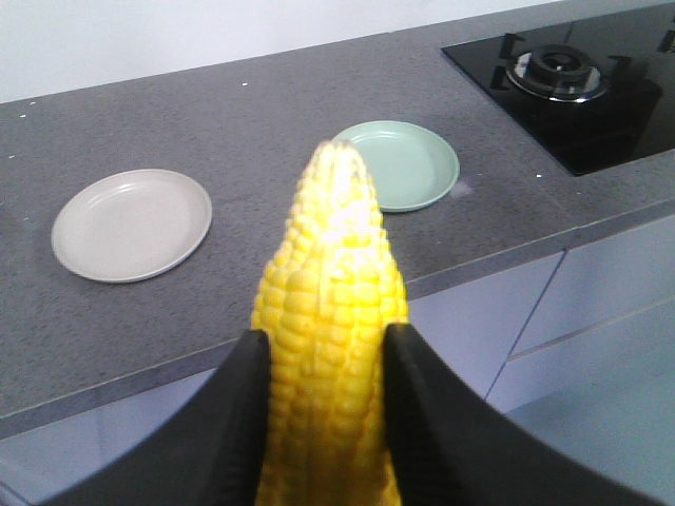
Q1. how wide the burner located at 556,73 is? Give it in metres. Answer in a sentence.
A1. I'd estimate 0.161 m.

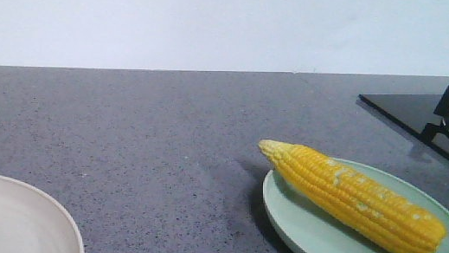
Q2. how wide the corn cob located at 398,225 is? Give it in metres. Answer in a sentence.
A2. I'd estimate 0.047 m.

